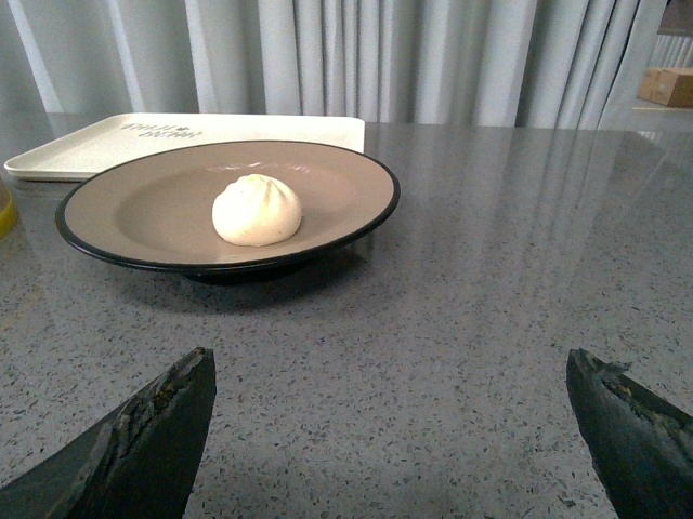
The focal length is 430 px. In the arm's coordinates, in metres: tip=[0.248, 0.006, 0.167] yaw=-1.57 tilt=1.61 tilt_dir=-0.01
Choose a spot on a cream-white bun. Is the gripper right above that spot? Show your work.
Cream-white bun: at (257, 211)
Spot straight below the gripper: below the image
Gap right in the image ≈ -0.064 m
Gap up in the image ≈ 0.178 m
Image right, in the arm's axes = (cos(yaw), sin(yaw)) = (cos(-1.57), sin(-1.57)) = (0.001, -1.000)
Image up, in the arm's axes = (-sin(yaw), cos(yaw)) = (1.000, 0.001)
Move = gap right × image right + gap up × image up = -0.064 × (0.001, -1.000) + 0.178 × (1.000, 0.001) = (0.178, 0.064) m
Target = tip + move = (0.248, 0.006) + (0.178, 0.064) = (0.426, 0.070) m
Length of the move = √(0.178² + 0.064²) = 0.189 m
Lined up (within 0.02 m)? 0.189 ≥ 0.02, so no
